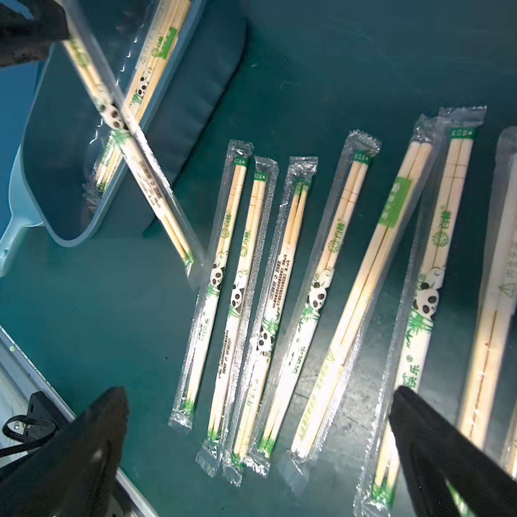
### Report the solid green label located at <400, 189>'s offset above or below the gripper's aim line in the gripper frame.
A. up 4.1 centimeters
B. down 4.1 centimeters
A

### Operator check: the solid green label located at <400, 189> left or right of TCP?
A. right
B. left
A

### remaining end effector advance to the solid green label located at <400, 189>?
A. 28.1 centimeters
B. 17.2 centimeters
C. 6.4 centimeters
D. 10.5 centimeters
D

